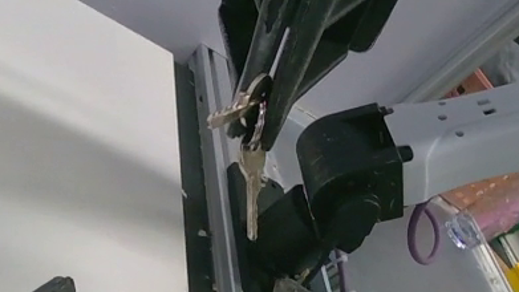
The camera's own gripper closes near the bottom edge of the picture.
How far into the scene is the small key near [252, 158], counting from the camera, in mm?
146
Left or right: which way must the jaws travel to line up with the small key near [252, 158]?
right
